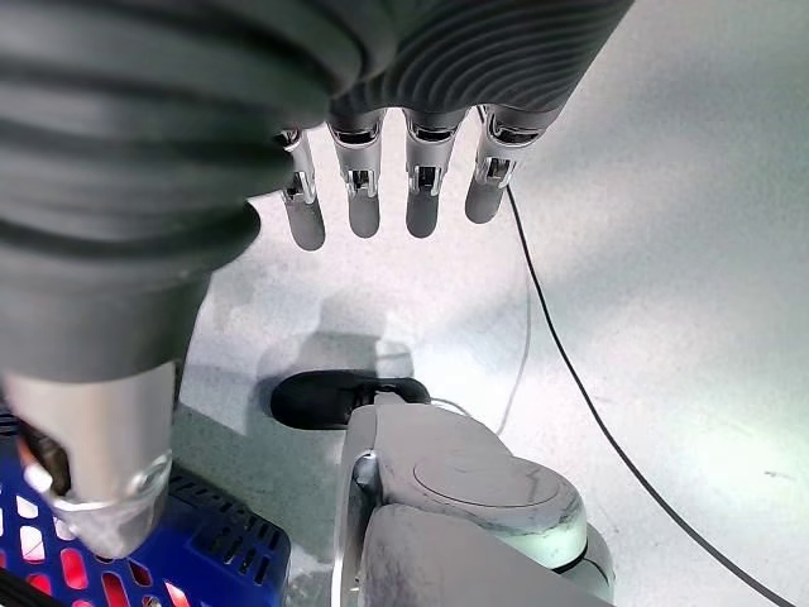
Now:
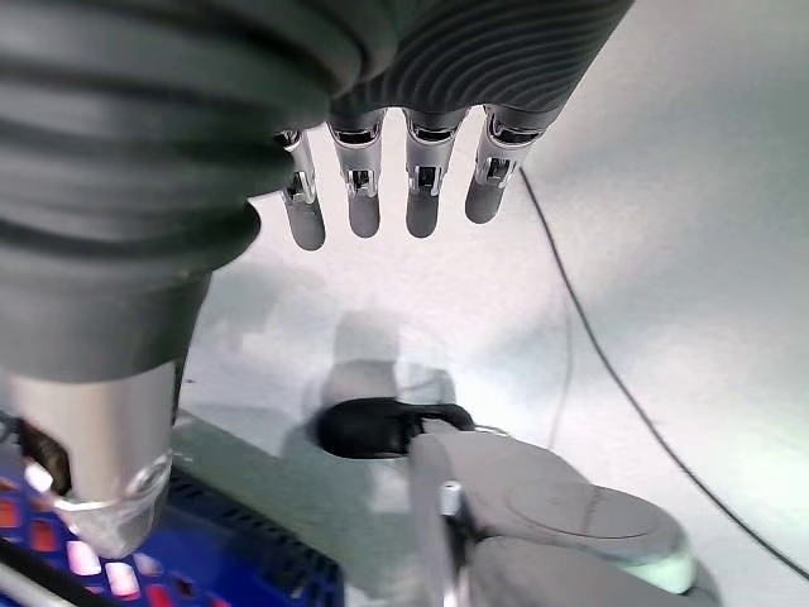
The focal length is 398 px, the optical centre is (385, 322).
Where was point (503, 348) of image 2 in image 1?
[463, 324]
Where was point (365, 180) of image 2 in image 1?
on the gripper
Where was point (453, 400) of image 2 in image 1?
[409, 374]
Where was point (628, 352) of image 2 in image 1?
[585, 332]
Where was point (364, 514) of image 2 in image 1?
[314, 482]
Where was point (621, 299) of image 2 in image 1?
[582, 279]
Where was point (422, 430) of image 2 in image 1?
[372, 402]
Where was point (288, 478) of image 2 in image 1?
[240, 448]
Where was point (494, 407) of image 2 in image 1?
[451, 383]
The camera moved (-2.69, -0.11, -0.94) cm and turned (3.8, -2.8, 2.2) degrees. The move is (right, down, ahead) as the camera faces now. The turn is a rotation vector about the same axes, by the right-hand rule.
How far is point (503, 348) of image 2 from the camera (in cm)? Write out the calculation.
Same point in image 1: (463, 324)
Lens distortion: small
Corrected for the turn = (463, 324) rotated by (-3.8, 2.8, -2.2) degrees = (484, 347)
Shift in x = 484 - 503 = -19 px
Pixels from centre = 484 - 385 = 99 px
Depth = (focal length × move right - pixels from centre × move ahead) / shift = (398 × (-2.69) - 99 × (-0.94)) / (-19) = (-1070.62 - (-93.06)) / (-19) = -977.56 / (-19) = 51.5 cm
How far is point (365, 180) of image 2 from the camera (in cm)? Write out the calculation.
Same point in image 1: it moves with the camera, so can't triangulate
Depth ≈ 15.8 cm
